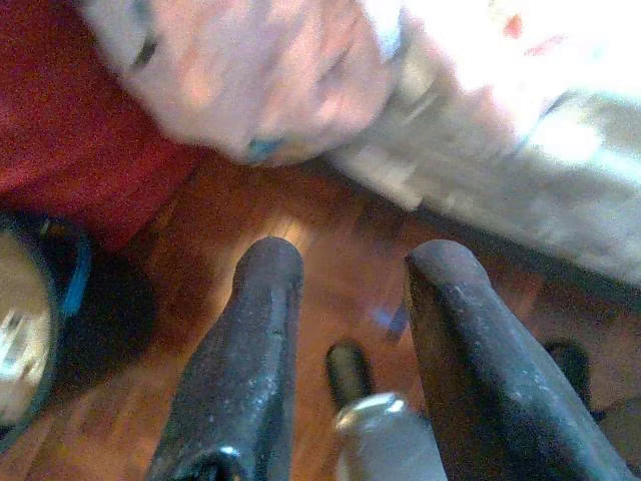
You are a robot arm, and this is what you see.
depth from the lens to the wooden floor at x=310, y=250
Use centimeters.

65.7

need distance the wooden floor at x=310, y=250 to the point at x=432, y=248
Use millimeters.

565

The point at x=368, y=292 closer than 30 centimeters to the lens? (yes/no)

no

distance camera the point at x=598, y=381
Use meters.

0.636

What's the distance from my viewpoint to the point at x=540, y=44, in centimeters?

23.1

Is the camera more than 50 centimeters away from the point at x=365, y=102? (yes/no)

no

